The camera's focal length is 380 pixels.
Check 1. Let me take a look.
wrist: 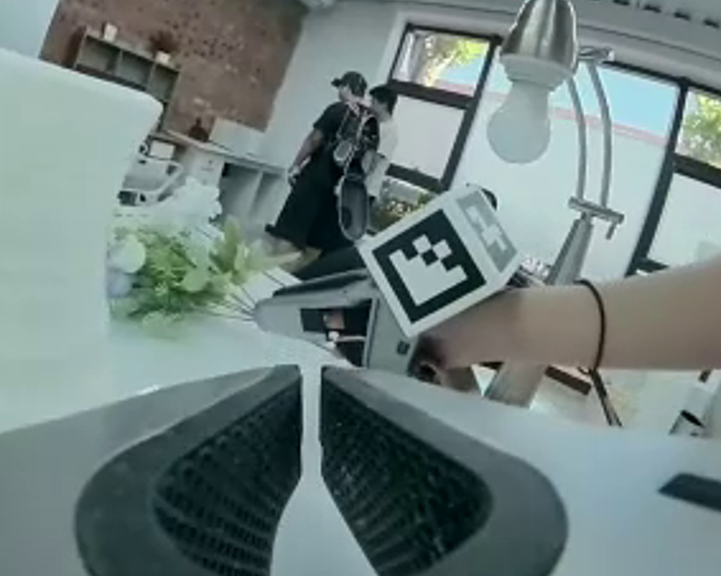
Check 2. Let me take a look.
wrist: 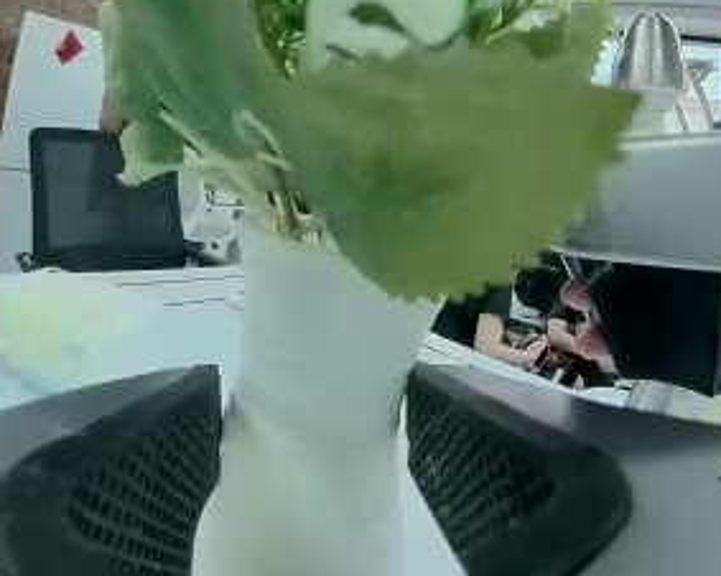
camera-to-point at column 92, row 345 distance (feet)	0.8
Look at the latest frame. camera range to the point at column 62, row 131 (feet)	2.7
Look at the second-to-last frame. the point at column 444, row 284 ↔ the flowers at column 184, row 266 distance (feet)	0.7
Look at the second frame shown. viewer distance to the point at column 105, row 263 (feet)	3.0
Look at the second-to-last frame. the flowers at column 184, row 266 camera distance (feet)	1.1
